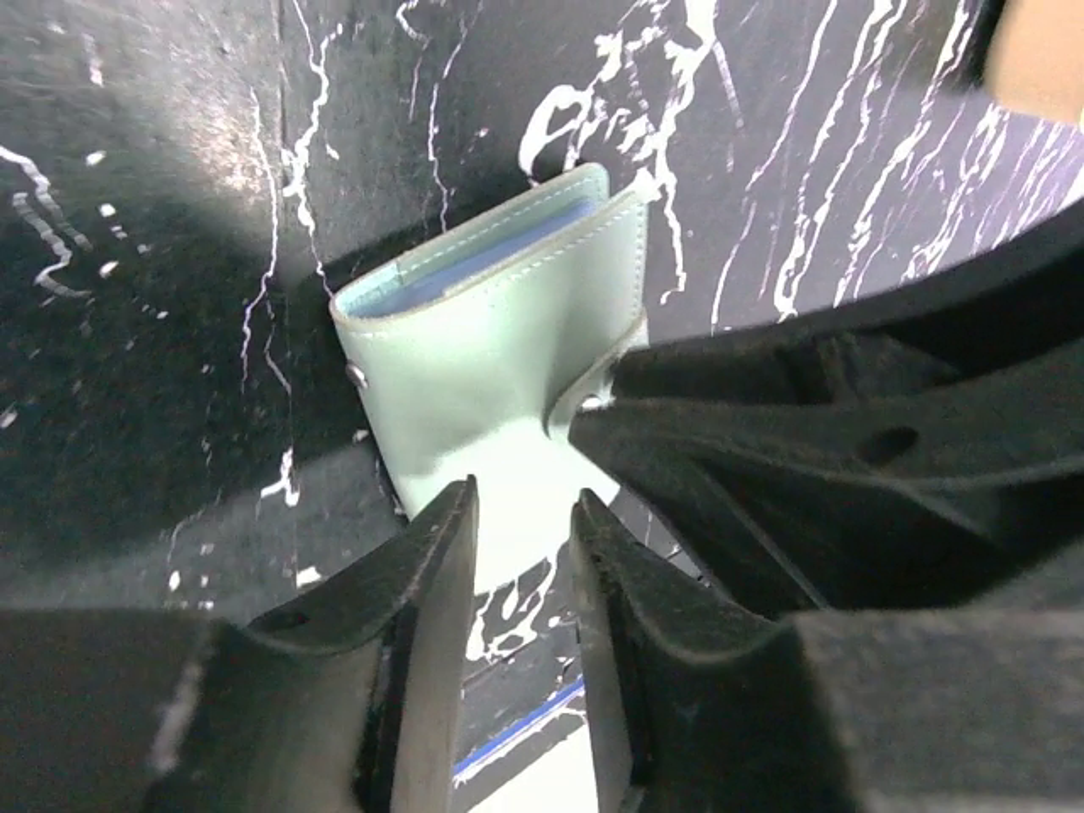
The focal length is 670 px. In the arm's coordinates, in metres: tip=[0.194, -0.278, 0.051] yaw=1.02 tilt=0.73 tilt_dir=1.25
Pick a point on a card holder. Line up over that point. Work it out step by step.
Card holder: pixel (480, 337)
Spot straight below the gripper: (472, 451)
Error right in the image ≈ 0.003 m
Error up in the image ≈ 0.032 m
Image right, in the arm's axes = (cos(yaw), sin(yaw)) = (cos(1.02), sin(1.02)) = (0.523, 0.852)
Image up, in the arm's axes = (-sin(yaw), cos(yaw)) = (-0.852, 0.523)
Move = error right * image right + error up * image up = 0.003 * (0.523, 0.852) + 0.032 * (-0.852, 0.523) = (-0.026, 0.019) m
Target = tip + move = (0.194, -0.278) + (-0.026, 0.019) = (0.168, -0.259) m
Distance to move = sqrt((-0.026)^2 + 0.019^2) = 0.032 m
Lined up before the move (within 0.02 m)? 0.032 >= 0.02, so no
